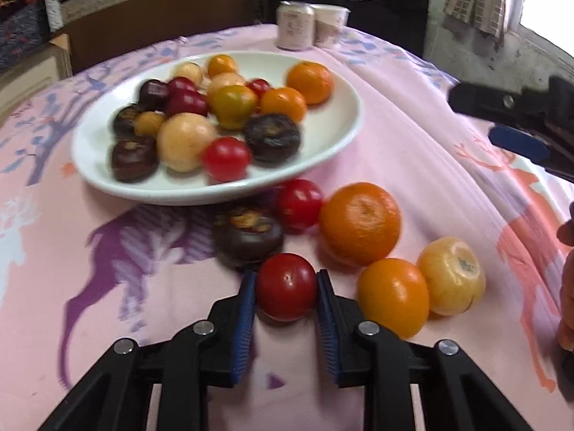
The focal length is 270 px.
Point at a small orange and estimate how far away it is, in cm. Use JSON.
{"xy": [392, 295], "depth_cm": 10.2}
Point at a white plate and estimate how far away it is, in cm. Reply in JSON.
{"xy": [330, 126], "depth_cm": 21.3}
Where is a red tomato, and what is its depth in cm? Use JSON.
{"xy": [287, 280], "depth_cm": 10.8}
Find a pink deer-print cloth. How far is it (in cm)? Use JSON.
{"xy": [88, 247], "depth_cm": 14.2}
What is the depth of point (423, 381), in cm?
6.3
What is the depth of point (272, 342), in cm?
11.7
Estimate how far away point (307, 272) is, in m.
0.112
